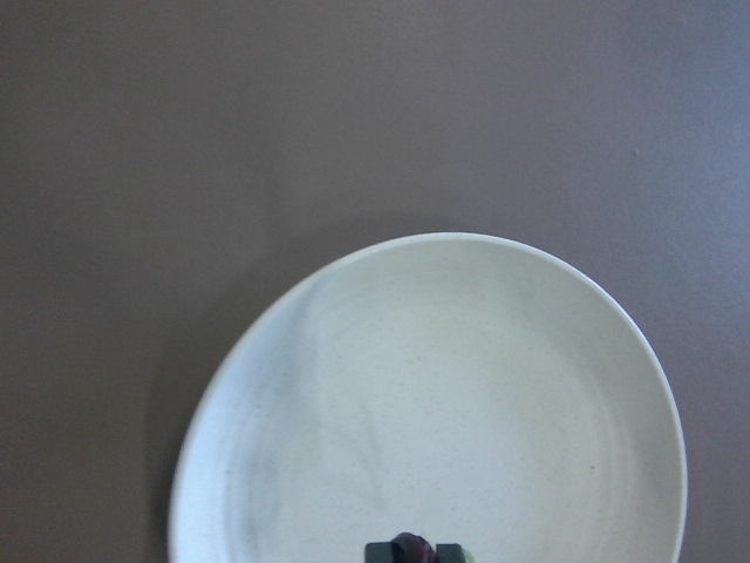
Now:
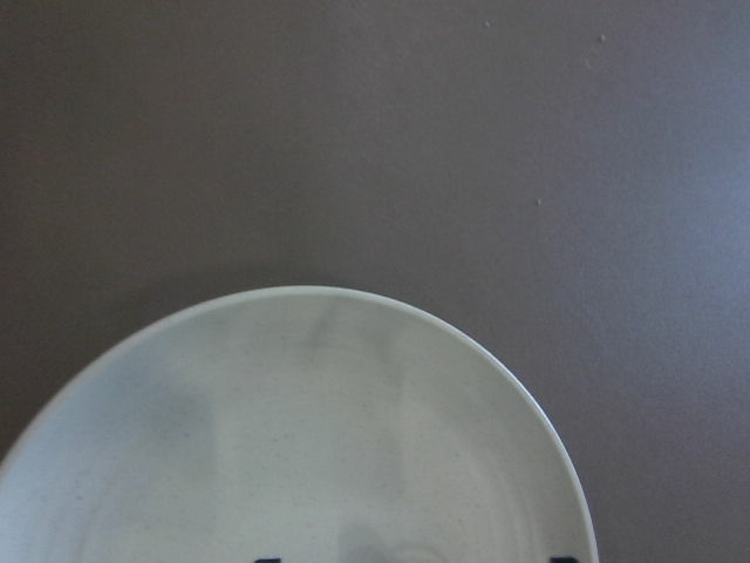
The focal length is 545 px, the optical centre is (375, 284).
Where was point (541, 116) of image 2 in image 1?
[640, 72]
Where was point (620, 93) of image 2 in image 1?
[714, 46]
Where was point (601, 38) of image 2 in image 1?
out of view
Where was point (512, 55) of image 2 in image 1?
[615, 14]
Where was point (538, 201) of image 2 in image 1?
[636, 151]
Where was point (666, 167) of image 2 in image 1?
out of view
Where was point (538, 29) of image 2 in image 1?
out of view
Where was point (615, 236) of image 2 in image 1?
[705, 182]
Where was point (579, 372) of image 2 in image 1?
[668, 304]
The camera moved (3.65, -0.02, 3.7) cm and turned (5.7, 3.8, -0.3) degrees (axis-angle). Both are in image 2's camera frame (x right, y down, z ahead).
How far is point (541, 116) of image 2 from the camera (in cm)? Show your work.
Match in image 1: (640, 72)
Lens distortion: small
Without the rotation = (640, 72) rotated by (-5.7, -3.8, 0.3) degrees = (590, 139)
Shift in x = 590 - 541 = 49 px
Pixels from centre = 590 - 375 = 215 px
Depth = (focal length * move right - pixels from centre * move ahead) / shift = (545 * 3.65 - 215 * 3.7) / 49 = (1989.25 - 795.5) / 49 = 1193.75 / 49 = 24.4 cm
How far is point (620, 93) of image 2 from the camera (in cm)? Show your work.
Match in image 1: (714, 46)
Lens distortion: small
Without the rotation = (714, 46) rotated by (-5.7, -3.8, 0.3) degrees = (656, 117)
Shift in x = 656 - 620 = 36 px
Pixels from centre = 656 - 375 = 281 px
Depth = (focal length * move right - pixels from centre * move ahead) / shift = (545 * 3.65 - 281 * 3.7) / 36 = (1989.25 - 1039.7) / 36 = 949.55 / 36 = 26.4 cm
